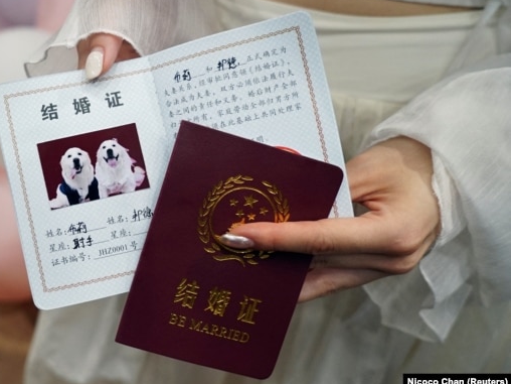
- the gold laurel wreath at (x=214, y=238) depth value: 47.1 centimetres
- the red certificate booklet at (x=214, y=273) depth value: 47.4 centimetres
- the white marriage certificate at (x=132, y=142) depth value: 47.3 centimetres
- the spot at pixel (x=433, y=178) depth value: 48.1 centimetres
